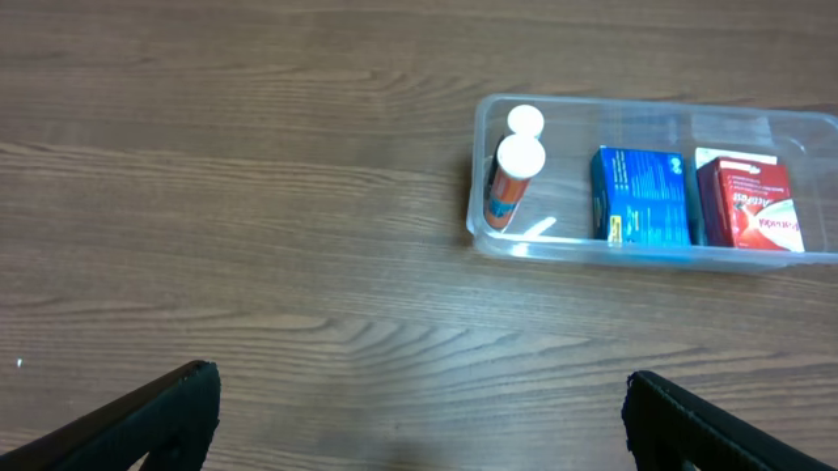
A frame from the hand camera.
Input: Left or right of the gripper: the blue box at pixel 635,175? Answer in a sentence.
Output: Horizontally, the blue box at pixel 635,175 is offset from the gripper to the right.
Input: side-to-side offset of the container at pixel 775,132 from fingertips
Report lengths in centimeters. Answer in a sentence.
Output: I need to move sideways to line up with the container at pixel 775,132, and the move is 31.8 cm to the right.
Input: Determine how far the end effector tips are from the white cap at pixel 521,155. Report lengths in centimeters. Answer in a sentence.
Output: The distance from the fingertips to the white cap at pixel 521,155 is 24.1 cm.
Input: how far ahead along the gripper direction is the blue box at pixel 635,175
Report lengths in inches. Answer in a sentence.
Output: The axial distance from the jaws to the blue box at pixel 635,175 is 12.9 in.
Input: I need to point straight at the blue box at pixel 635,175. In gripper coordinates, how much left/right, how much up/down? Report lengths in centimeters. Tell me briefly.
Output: It's 21.0 cm to the right and 5.7 cm down.
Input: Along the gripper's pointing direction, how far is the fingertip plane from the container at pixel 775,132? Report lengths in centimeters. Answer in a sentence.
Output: The approach depth from the fingertips to the container at pixel 775,132 is about 31.0 cm.
